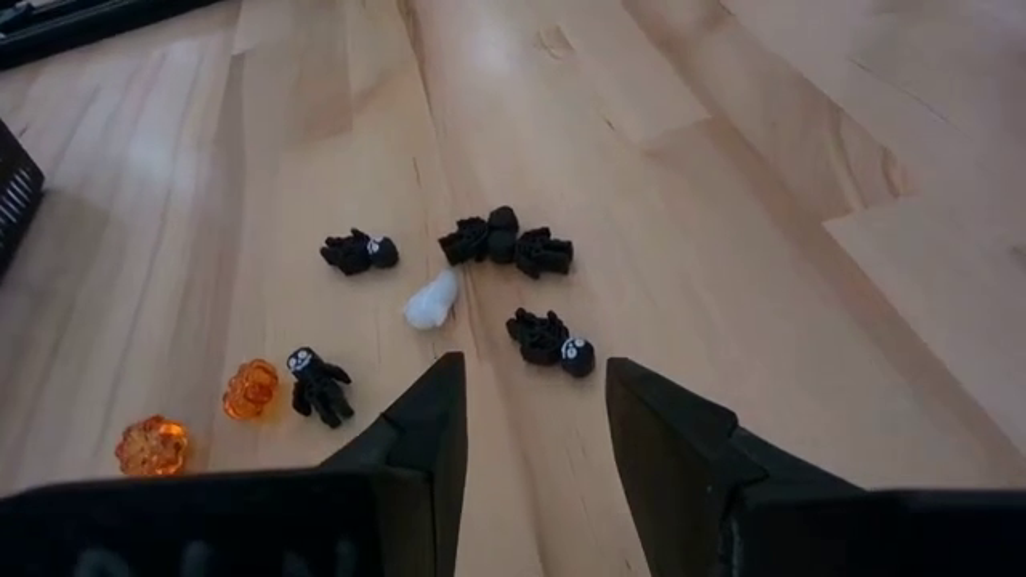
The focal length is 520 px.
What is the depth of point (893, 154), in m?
0.21
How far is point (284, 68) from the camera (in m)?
0.36
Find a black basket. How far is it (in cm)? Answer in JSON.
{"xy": [29, 189], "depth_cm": 30.8}
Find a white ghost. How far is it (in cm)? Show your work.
Location: (428, 305)
Edge pixels: (410, 324), (458, 284)
Size in the image = √((458 - 410)² + (324 - 284)²) = 62 px
Actual size ≈ 2.5 cm
Distance = focal length × actual size / size in the image = 520 × 2.5 / 62 = 21.0 cm
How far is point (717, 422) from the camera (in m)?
0.08
